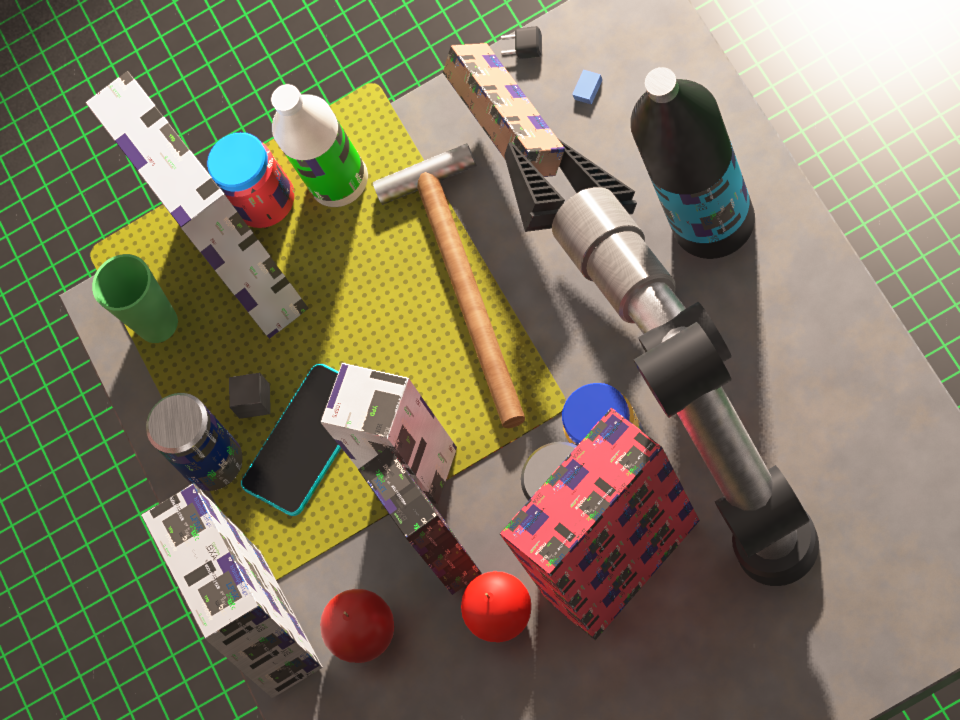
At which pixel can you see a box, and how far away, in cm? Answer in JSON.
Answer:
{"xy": [501, 106], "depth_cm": 286.4}

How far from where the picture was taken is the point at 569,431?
2.72m

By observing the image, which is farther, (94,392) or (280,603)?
(94,392)

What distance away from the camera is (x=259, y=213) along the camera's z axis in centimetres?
296.9

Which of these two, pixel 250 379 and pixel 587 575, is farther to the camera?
pixel 250 379

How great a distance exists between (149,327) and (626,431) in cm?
61.4

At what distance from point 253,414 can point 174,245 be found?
9.25 inches

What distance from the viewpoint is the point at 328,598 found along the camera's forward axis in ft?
9.26

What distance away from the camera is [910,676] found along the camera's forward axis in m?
2.65

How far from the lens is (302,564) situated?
284.3 cm

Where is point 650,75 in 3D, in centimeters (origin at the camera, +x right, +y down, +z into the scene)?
(16.2, -27.0, 261.0)

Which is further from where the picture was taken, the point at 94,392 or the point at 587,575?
the point at 94,392

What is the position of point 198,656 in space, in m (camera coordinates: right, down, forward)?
(-0.360, 0.379, 3.515)

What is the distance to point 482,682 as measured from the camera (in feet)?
9.02

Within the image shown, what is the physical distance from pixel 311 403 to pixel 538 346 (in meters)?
0.25

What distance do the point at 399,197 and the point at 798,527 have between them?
61.9cm

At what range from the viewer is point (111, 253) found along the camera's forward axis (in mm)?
3041

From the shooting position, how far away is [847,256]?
283.1cm
